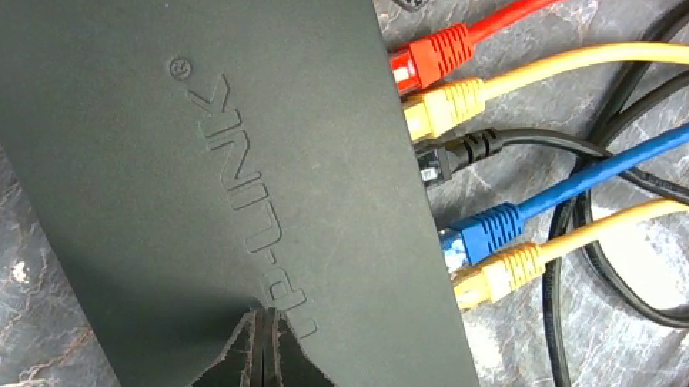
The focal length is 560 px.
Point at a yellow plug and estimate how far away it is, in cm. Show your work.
Pixel: (435, 110)
Endpoints: (440, 88), (453, 127)
Span in pixels = sqrt((453 - 440)^2 + (127 - 88)^2) = 41 px
True span: about 1.2 cm
Distance = focal length * true span / span in pixels = 560 * 1.2 / 41 = 16.4 cm
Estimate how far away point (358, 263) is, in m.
0.158
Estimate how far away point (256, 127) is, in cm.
14.3
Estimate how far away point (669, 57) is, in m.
0.191
